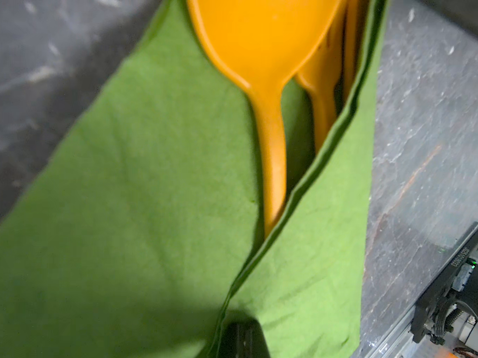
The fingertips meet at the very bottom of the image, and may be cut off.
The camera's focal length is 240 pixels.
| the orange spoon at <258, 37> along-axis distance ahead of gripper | 0.6 cm |
